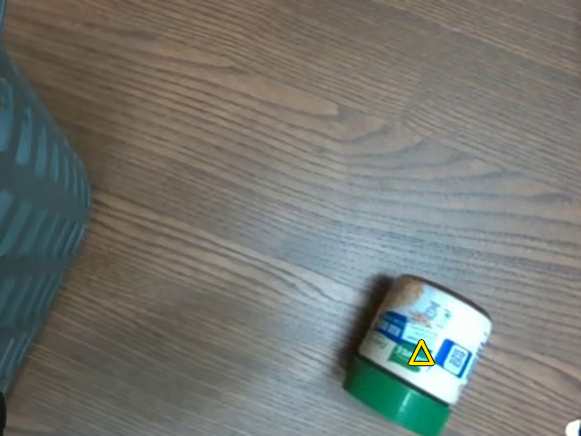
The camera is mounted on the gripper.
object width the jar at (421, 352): 0.063 m
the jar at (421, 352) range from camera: 0.308 m
